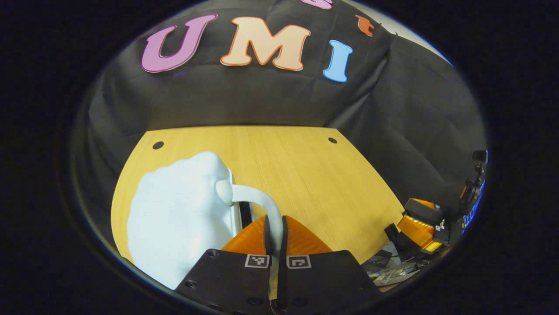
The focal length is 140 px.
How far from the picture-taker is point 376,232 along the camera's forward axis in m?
0.328

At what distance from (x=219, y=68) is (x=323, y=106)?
55.4 cm

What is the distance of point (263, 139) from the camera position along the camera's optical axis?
23.33 inches

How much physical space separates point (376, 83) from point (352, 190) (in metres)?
0.823

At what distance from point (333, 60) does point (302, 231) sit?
74.5cm

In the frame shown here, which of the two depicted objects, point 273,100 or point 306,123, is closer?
point 273,100

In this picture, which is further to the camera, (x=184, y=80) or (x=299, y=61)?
(x=299, y=61)

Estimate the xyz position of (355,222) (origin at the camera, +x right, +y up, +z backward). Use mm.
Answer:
(241, -223, -354)

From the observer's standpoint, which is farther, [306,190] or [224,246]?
[306,190]

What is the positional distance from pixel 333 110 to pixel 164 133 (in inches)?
35.45

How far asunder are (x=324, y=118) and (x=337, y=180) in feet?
1.460

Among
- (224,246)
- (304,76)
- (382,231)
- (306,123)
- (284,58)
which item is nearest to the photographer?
(224,246)

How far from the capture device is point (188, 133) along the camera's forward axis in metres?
0.517

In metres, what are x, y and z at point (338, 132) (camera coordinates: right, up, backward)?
(0.378, 0.201, -0.820)

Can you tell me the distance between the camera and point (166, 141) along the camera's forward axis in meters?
0.448

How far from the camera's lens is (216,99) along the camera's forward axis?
0.481m

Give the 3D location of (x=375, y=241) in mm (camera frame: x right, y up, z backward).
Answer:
(315, -299, -300)

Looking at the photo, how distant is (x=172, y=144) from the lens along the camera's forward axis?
0.448m

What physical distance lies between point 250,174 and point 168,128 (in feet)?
1.636

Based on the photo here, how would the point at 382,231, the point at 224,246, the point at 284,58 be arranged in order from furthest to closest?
1. the point at 284,58
2. the point at 382,231
3. the point at 224,246

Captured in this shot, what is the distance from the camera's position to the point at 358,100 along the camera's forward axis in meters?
0.703

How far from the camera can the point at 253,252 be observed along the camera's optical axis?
73 mm

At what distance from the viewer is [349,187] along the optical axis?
470mm
